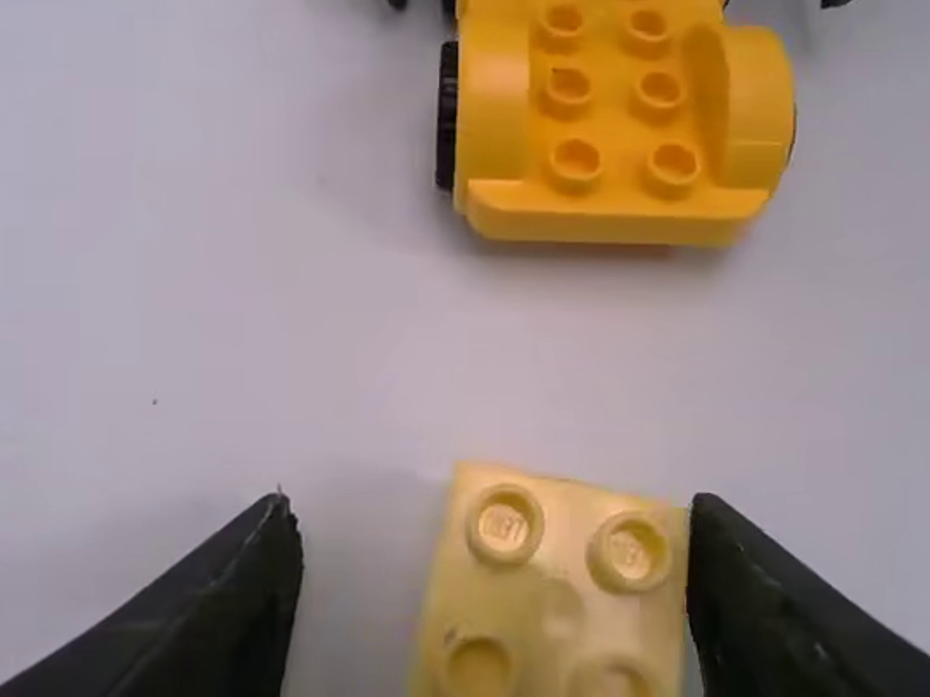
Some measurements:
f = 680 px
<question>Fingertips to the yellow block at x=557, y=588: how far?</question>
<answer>0.017 m</answer>
